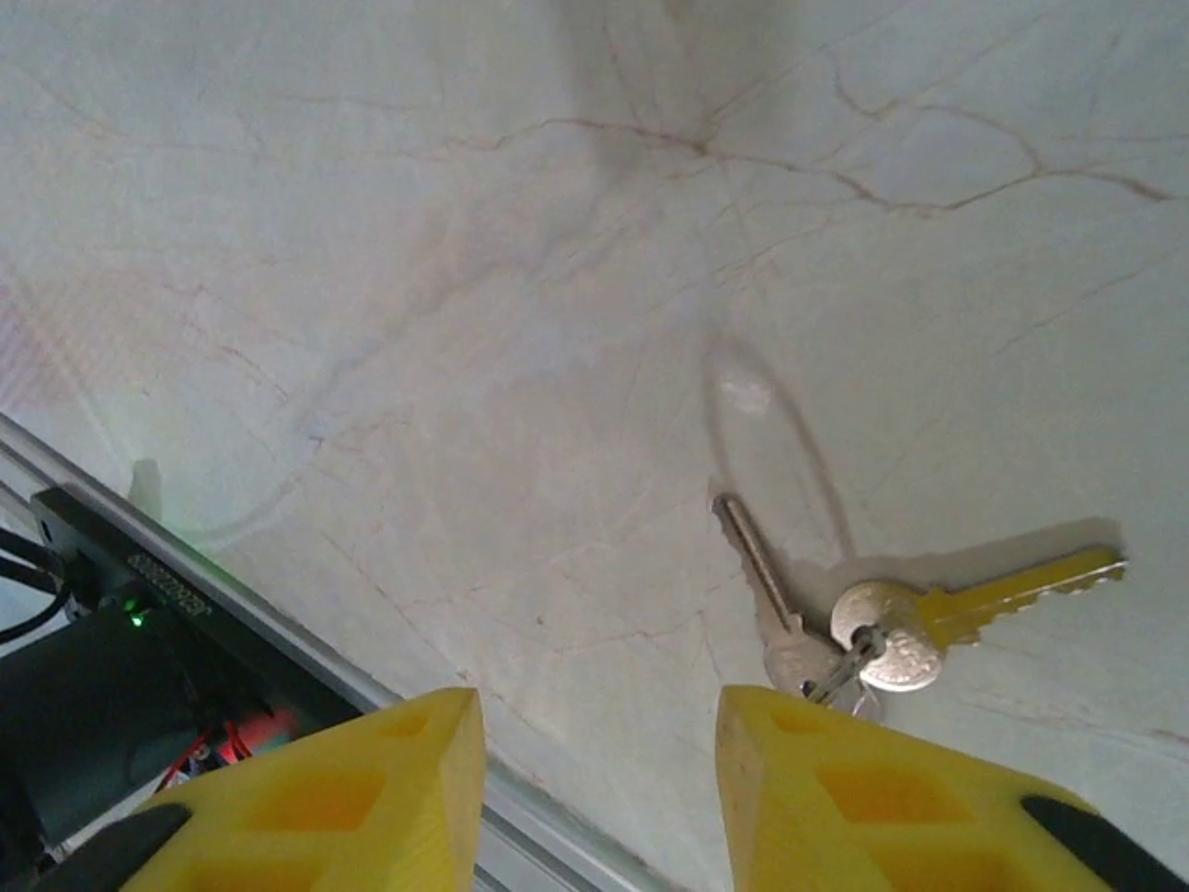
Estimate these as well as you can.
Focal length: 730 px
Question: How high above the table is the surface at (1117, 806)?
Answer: 0.0cm

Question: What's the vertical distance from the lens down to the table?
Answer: 9.6cm

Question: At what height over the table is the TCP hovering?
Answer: 3.9cm

